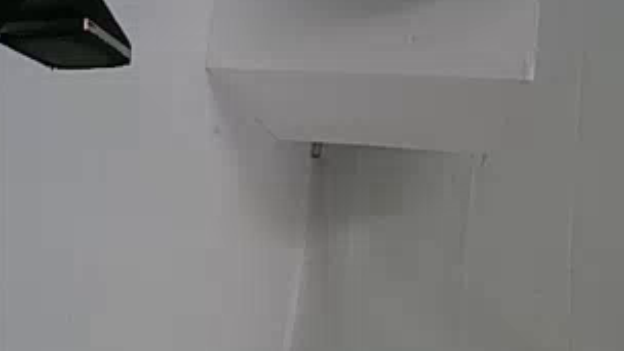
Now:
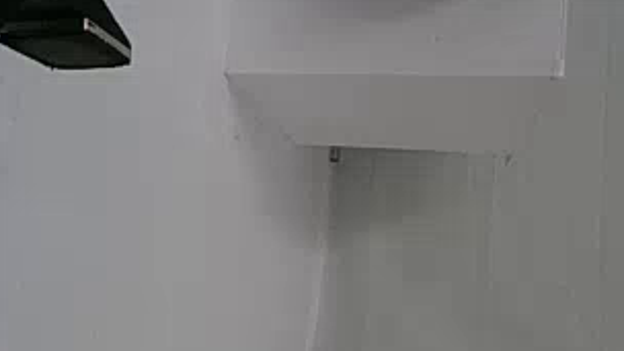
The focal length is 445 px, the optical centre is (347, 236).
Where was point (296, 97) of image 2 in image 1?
[278, 93]
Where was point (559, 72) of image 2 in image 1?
[529, 76]
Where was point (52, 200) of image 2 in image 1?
[31, 187]
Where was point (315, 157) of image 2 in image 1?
[296, 152]
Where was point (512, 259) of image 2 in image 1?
[487, 257]
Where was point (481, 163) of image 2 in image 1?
[460, 162]
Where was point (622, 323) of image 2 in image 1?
[592, 320]
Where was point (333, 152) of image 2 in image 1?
[315, 148]
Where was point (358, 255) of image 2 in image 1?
[338, 250]
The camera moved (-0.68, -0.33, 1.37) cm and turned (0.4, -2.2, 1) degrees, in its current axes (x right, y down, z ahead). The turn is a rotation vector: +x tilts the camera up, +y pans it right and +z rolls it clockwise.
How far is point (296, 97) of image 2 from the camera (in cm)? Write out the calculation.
Match in image 1: (278, 93)
Lens distortion: small
Without the rotation = (278, 93) rotated by (-0.4, 2.2, -1) degrees = (293, 98)
Parallax in x = 293 − 296 = -3 px, too small to triangulate
Estimated depth ≈ 60.2 cm
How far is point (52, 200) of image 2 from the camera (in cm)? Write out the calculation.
Match in image 1: (31, 187)
Lens distortion: small
Without the rotation = (31, 187) rotated by (-0.4, 2.2, -1) degrees = (55, 197)
Parallax in x = 55 − 52 = 3 px, too small to triangulate
Estimated depth ≈ 33.0 cm
